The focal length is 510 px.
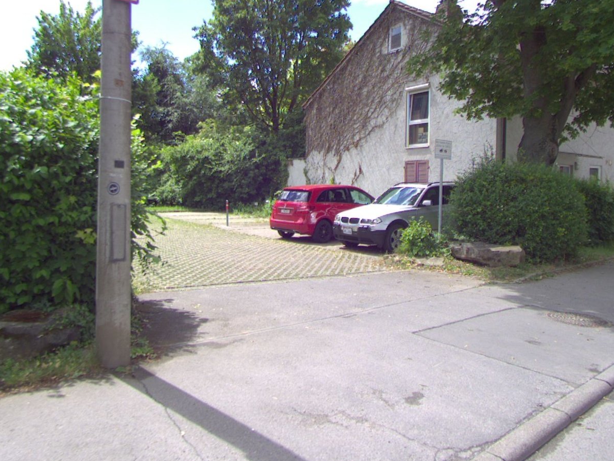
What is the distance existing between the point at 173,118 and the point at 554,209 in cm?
3025

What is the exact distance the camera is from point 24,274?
4.43 meters

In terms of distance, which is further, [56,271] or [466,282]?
[466,282]

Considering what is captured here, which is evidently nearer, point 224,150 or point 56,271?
point 56,271

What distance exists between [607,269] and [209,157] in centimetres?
2035

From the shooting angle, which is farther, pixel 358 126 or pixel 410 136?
pixel 358 126

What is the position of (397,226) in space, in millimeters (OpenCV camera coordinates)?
(2057, -94, 12038)

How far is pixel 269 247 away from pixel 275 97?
21.5 meters

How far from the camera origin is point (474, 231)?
436 inches

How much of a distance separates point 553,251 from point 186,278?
7242 mm

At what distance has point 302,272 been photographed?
9.11 meters

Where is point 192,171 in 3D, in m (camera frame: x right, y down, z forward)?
(-6.19, -3.06, 27.12)

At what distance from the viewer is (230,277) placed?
8238 millimetres

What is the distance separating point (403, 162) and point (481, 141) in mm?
2992

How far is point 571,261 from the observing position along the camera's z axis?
11012 mm

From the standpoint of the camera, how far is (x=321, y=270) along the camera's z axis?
933cm

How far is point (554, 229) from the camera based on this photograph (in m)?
10.5

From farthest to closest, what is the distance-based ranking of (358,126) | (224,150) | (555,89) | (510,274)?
(224,150)
(358,126)
(555,89)
(510,274)

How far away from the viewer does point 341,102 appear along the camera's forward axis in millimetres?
22764

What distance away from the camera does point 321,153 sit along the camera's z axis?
24.1m

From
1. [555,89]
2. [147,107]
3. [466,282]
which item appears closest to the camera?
[466,282]

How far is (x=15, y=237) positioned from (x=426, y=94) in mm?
19613

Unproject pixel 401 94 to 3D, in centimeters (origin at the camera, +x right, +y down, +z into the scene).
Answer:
(366, -511, 2008)
